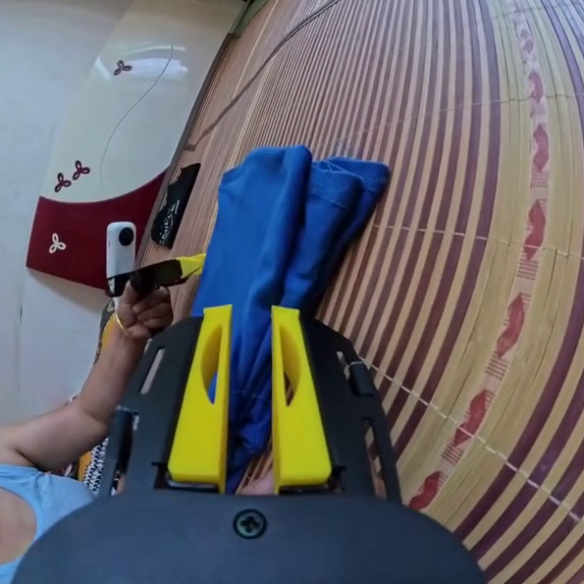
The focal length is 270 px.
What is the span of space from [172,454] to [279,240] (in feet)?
0.561

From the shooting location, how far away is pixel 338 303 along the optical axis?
0.677 feet

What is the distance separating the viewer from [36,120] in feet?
2.902

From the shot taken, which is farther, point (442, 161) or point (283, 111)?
point (283, 111)

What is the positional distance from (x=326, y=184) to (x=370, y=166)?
0.036 m

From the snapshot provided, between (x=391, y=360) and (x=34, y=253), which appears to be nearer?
(x=391, y=360)

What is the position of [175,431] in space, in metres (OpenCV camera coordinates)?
(-0.030, 0.036, 0.061)

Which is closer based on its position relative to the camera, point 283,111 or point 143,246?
point 283,111

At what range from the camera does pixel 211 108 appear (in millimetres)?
1041

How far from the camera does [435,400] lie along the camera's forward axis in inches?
4.95

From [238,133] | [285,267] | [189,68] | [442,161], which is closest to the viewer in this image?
[442,161]

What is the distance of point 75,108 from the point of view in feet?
3.170

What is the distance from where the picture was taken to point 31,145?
2.972ft

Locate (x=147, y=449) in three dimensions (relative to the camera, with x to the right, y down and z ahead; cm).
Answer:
(-3.5, 3.9, 5.5)

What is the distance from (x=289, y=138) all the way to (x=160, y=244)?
95.6 cm

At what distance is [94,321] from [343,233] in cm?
151.0

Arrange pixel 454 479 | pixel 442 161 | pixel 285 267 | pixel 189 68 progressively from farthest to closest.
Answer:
pixel 189 68
pixel 285 267
pixel 442 161
pixel 454 479

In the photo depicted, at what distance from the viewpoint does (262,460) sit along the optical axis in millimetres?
222

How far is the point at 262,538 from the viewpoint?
0.038m

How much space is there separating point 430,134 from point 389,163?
0.039 metres

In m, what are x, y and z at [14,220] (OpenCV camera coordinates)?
(-1.435, -0.423, 0.938)

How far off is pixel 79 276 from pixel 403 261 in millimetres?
1518

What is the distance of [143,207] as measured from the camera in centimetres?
122.1
